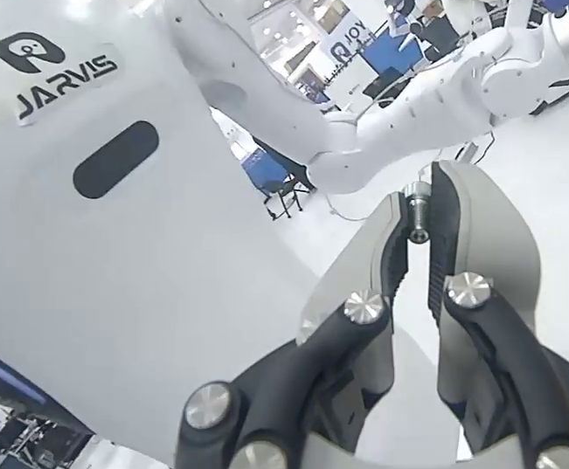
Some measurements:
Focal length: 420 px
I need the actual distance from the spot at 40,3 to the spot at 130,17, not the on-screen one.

0.070 meters

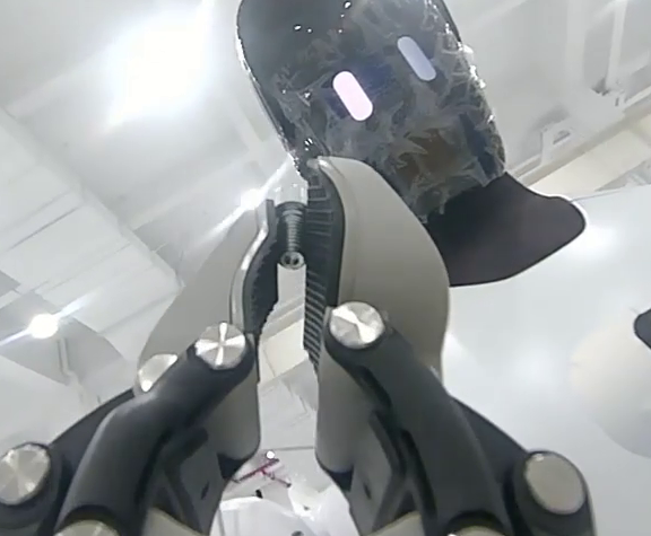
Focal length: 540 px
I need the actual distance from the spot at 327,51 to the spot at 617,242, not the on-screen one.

0.213 meters

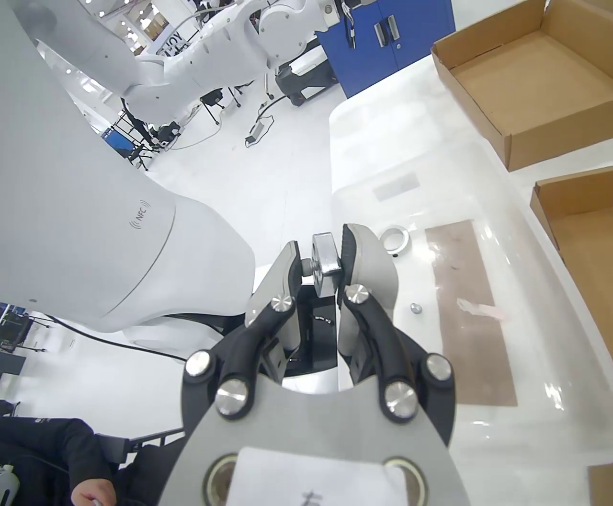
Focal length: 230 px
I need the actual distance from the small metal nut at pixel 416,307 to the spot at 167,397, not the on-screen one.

1.610 meters

